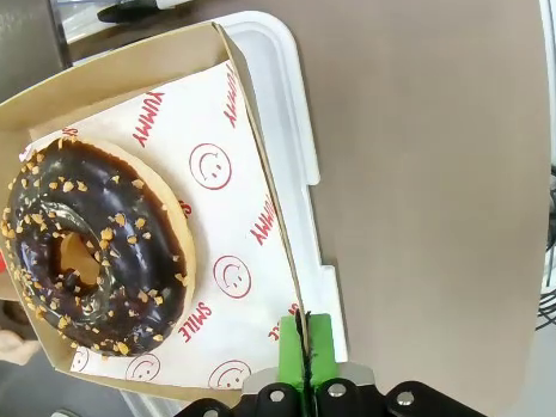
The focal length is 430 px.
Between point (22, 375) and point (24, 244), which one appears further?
point (22, 375)

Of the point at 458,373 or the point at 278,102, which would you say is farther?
the point at 458,373

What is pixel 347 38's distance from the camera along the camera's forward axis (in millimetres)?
391

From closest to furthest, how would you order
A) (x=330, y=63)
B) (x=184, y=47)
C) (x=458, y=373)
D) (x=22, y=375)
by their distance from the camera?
(x=184, y=47)
(x=330, y=63)
(x=458, y=373)
(x=22, y=375)

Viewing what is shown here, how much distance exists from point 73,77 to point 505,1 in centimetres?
37.8

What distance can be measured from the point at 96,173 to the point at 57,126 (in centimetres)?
5.1

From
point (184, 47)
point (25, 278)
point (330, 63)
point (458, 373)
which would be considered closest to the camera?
point (184, 47)

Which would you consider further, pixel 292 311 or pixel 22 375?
pixel 22 375

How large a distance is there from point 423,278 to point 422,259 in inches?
1.03

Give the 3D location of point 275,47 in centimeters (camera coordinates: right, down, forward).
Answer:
(-0.2, -15.1, 38.8)

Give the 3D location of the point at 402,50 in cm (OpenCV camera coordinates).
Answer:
(11.9, -15.0, 38.3)

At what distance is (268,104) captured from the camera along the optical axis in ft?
1.41

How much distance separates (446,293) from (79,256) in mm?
436

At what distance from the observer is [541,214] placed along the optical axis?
1.347 feet

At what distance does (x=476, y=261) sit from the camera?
1.489 ft

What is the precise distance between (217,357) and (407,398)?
0.08 metres

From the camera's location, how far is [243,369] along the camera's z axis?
6.23 inches

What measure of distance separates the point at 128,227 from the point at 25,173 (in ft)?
0.17

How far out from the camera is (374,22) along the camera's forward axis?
378 mm

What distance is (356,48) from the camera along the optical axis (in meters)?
0.39

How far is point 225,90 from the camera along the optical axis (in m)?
0.13

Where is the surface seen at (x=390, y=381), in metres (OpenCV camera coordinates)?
(0.158, 0.241, 0.560)

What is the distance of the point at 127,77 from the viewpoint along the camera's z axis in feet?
0.46
